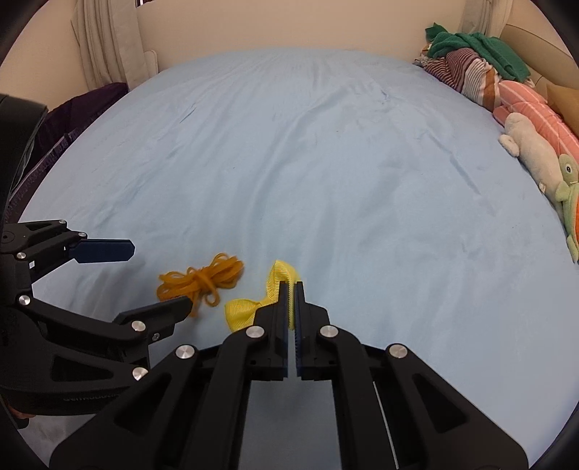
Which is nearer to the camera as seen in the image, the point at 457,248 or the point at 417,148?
the point at 457,248

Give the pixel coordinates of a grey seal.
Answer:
[531, 152]

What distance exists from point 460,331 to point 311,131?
0.288 meters

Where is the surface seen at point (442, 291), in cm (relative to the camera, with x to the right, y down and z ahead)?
(13.0, 5.0, 15.4)

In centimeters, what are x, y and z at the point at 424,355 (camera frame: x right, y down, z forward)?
(10.1, 9.2, 12.5)

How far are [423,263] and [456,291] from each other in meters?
0.043

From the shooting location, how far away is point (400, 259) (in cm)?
17.2

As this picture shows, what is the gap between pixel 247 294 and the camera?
6.22 inches

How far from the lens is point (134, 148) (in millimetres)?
291

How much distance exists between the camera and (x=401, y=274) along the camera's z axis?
0.541 ft

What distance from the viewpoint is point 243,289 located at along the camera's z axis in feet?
0.525

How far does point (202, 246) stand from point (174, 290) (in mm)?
47

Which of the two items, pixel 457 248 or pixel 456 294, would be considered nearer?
pixel 456 294

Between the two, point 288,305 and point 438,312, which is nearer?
point 288,305

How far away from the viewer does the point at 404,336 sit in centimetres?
13.6

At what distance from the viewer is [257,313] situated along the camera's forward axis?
0.093 meters

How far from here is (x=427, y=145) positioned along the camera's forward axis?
0.893 ft

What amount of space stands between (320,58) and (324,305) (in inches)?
32.69
